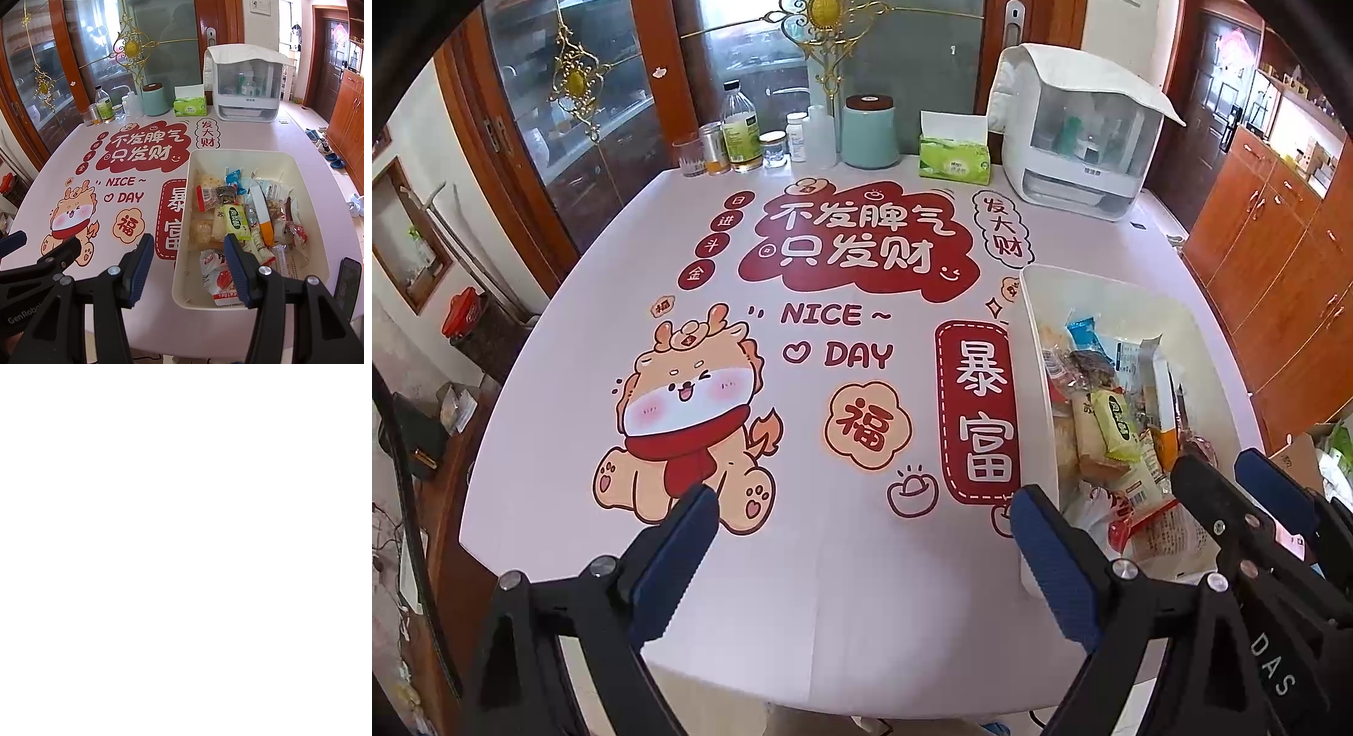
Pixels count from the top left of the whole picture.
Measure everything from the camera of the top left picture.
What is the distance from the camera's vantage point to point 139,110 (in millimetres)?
718

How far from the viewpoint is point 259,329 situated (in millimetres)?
41

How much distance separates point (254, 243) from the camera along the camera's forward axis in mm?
253

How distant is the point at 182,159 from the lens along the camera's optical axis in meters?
0.492

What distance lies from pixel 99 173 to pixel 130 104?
0.368 m

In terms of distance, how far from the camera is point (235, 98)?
52.4 centimetres

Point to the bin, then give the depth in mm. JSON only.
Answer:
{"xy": [286, 175], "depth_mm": 354}

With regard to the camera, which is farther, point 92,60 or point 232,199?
point 92,60

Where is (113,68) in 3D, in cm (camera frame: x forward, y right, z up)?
(63.9, -32.7, 54.5)

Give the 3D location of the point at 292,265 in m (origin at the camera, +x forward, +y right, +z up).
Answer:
(0.217, 0.185, -0.138)

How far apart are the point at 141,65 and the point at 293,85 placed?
3.046m

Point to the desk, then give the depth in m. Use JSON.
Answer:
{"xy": [160, 308], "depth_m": 0.243}

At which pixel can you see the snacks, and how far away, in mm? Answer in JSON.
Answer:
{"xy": [244, 224], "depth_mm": 273}

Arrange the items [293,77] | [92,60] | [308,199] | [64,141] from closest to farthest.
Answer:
[308,199] < [92,60] < [64,141] < [293,77]

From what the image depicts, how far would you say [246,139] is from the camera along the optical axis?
1.731 feet

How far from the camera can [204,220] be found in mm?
311

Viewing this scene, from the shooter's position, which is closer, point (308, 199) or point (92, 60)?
point (308, 199)

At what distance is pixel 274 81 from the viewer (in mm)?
465

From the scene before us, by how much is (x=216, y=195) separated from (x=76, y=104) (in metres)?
0.898

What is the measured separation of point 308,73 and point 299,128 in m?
2.731
